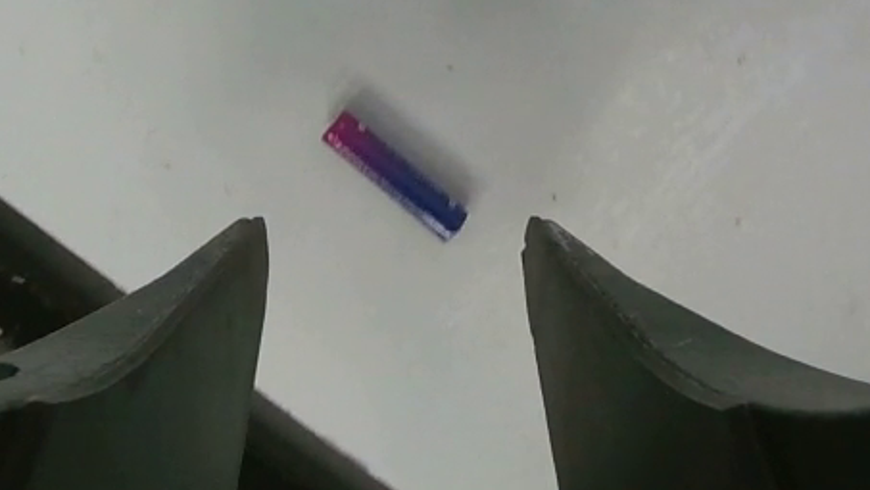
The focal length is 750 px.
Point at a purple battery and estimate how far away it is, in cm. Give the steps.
Pixel: (350, 137)
Edge pixels: (332, 123), (459, 228)
Apparent span = sqrt((459 - 332)**2 + (228 - 123)**2) = 165 px
Physical span ~ 4.4 cm
Distance = focal length * physical span / apparent span = 750 * 4.4 / 165 = 20.0 cm
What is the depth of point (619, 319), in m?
0.092
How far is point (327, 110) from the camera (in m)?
0.199
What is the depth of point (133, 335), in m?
0.088
